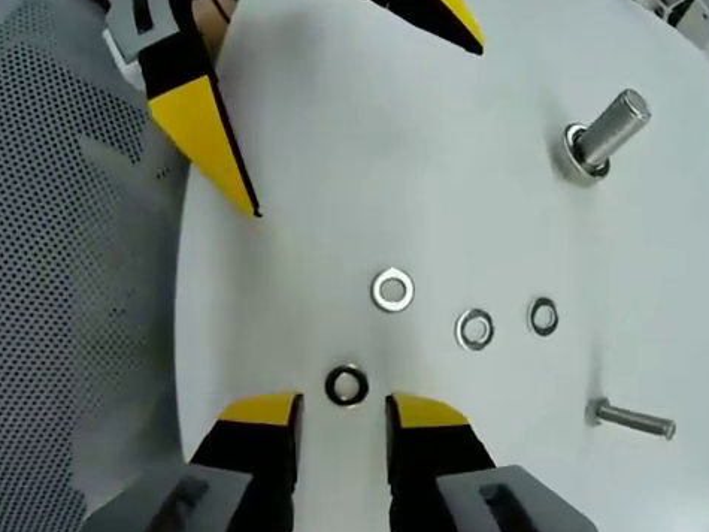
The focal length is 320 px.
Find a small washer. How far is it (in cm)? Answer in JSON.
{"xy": [390, 274], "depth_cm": 13.8}
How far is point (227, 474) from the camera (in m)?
0.061
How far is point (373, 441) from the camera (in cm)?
12.4
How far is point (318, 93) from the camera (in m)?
0.164
